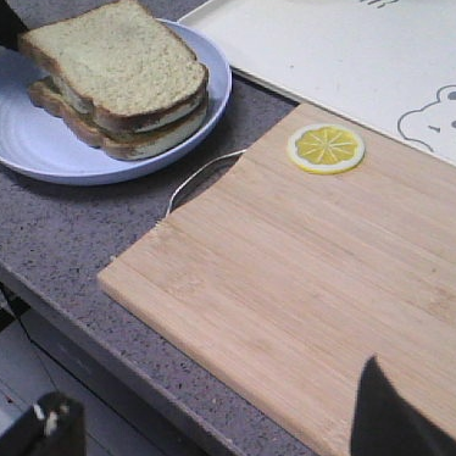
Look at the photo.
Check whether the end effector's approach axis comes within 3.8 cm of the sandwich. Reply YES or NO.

NO

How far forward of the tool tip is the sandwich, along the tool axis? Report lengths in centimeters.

approx. 39.6 cm

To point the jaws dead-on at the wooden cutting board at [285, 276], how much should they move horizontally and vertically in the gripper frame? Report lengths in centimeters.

right: 5.0 cm, down: 7.1 cm

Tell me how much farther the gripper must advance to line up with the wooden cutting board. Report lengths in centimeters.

approx. 26.6 cm

